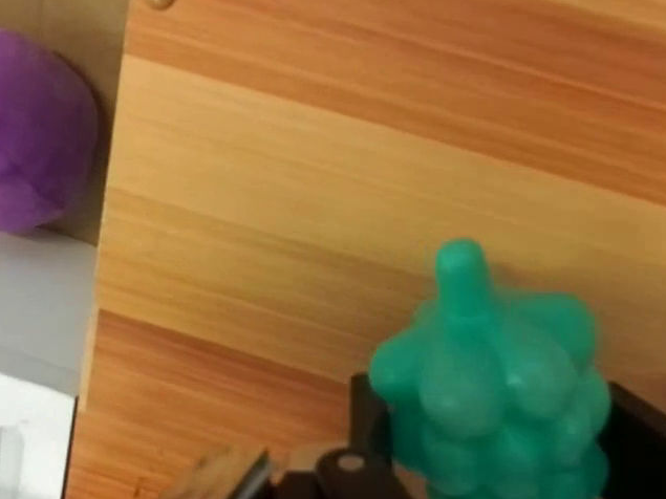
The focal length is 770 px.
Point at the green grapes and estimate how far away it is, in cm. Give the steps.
Location: (507, 416)
Opposite edges: (391, 412), (605, 419)
Apparent size = sqrt((605 - 391)^2 + (419 - 412)^2) = 214 px
Physical size ≈ 4.0 cm
Depth = focal length * physical size / apparent size = 770 * 4.0 / 214 = 14.4 cm
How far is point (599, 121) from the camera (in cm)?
15.6
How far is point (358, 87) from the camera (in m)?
0.161
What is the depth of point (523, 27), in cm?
15.2
